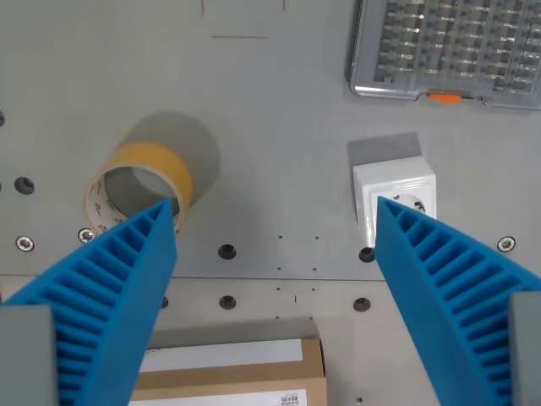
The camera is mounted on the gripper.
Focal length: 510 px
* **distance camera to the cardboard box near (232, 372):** 51.2 cm.
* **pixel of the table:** (270, 110)
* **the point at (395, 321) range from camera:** 54.8 cm.
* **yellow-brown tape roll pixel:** (139, 186)
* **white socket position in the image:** (395, 191)
